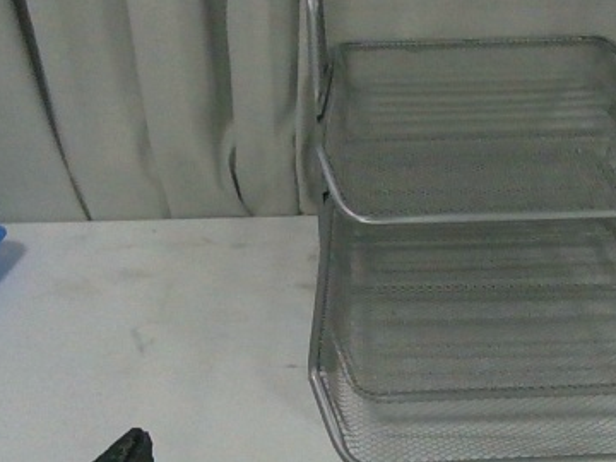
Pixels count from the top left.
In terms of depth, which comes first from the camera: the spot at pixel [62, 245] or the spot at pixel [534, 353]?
The spot at pixel [534, 353].
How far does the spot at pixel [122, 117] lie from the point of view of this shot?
70.6cm.
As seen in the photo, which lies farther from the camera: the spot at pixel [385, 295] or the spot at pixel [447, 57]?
The spot at pixel [447, 57].
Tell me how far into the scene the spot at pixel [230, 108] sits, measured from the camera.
70.8cm.
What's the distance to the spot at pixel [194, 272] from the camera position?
67.2cm.
